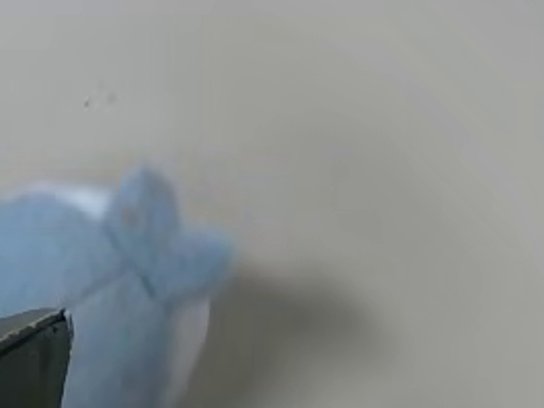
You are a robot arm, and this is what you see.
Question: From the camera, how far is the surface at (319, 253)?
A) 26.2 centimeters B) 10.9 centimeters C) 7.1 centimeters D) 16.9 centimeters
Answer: A)

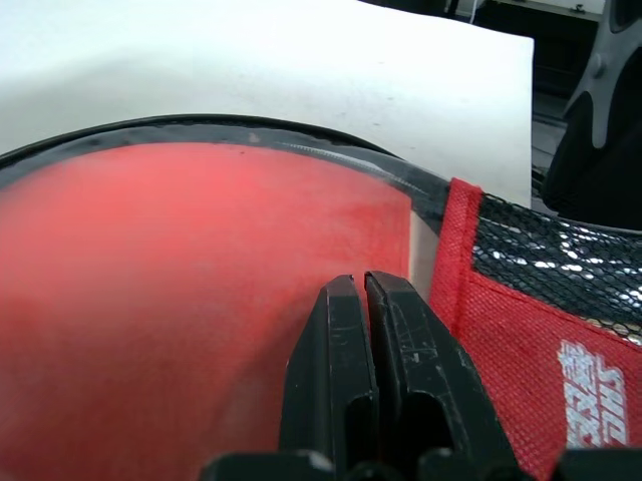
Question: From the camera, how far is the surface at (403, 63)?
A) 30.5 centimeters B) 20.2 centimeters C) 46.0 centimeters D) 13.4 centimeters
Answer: A)

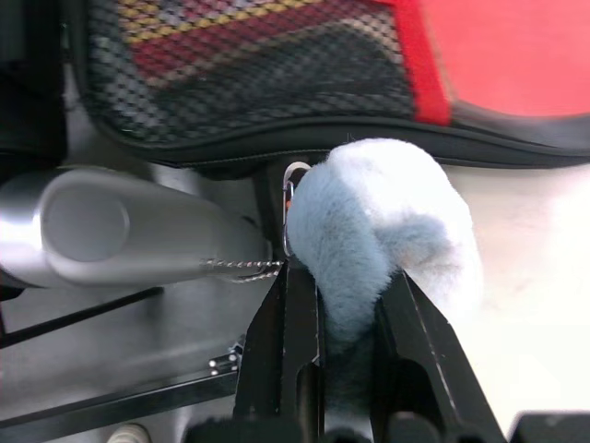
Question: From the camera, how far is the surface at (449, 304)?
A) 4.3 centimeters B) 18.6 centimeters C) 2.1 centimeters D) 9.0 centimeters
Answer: D)

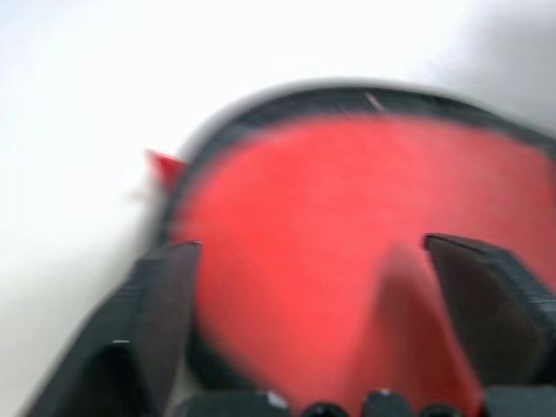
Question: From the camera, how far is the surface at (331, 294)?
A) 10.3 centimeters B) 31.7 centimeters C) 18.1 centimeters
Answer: A)

